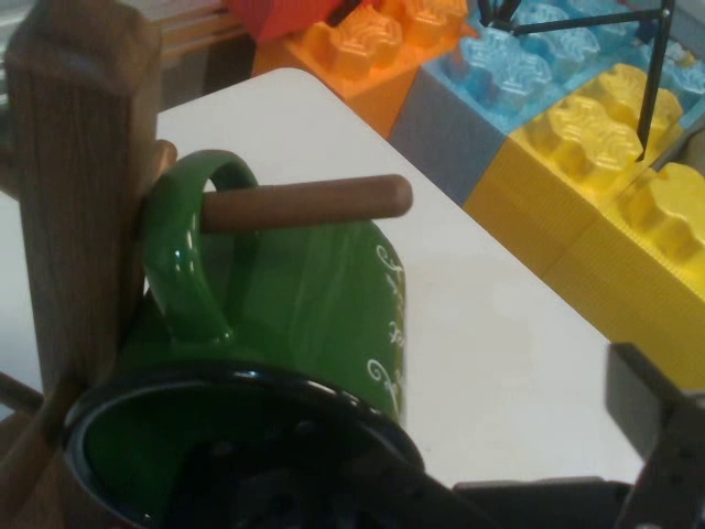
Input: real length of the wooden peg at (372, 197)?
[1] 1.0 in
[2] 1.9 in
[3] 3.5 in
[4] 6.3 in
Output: 2
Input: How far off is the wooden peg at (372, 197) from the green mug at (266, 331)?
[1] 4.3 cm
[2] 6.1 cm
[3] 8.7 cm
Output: 1
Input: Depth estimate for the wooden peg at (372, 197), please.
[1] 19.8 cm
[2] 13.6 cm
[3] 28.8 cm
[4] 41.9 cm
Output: 2
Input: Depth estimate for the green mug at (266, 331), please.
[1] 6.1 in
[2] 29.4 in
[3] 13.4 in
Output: 1
